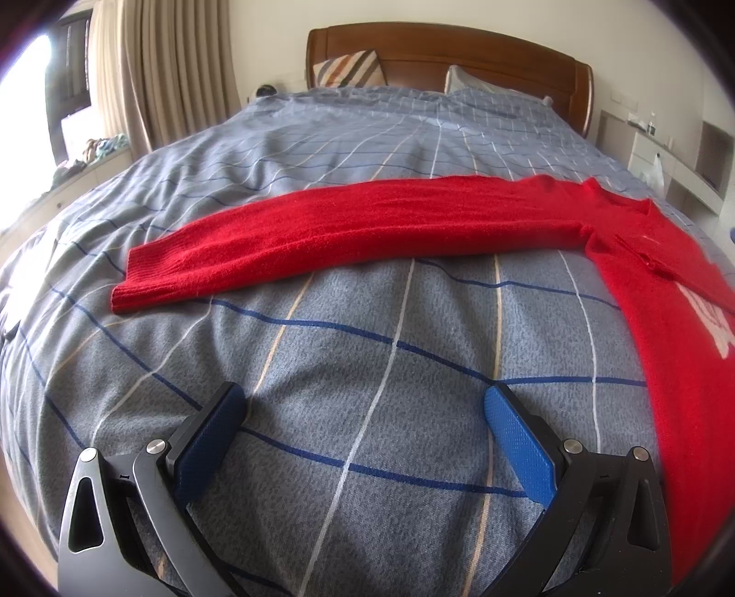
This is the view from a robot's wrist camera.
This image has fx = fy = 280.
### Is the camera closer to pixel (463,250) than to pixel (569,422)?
No.

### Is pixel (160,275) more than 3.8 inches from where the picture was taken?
Yes.

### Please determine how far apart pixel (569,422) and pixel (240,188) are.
About 11.4 inches.

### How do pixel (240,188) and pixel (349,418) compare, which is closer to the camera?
Pixel (349,418).

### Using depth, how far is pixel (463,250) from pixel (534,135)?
About 36.0 inches.

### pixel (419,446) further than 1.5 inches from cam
Yes.

